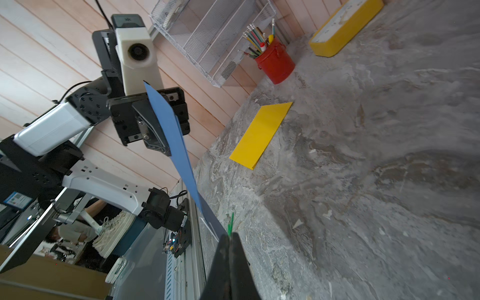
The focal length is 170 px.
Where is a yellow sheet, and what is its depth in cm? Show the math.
Pixel: (264, 126)
Endpoints: (240, 164), (277, 104)
Apparent size = sqrt((277 - 240)^2 + (164 - 104)^2) = 70 px
Real size ≈ 20.8 cm
Depth = focal length * real size / apparent size = 170 * 20.8 / 70 = 50.5 cm
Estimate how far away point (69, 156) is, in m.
0.396
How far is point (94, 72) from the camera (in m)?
0.632
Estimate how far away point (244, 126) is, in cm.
62.0
